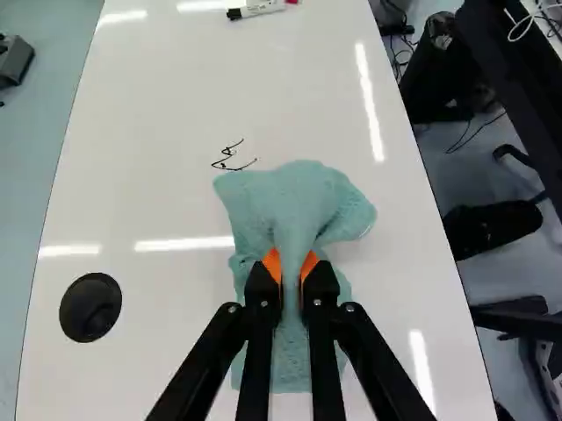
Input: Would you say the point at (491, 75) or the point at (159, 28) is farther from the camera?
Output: the point at (491, 75)
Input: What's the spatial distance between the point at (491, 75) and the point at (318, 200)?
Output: 0.822 m
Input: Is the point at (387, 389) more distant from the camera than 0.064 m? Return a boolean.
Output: true
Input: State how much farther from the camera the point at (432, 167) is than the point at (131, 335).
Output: 0.954 m
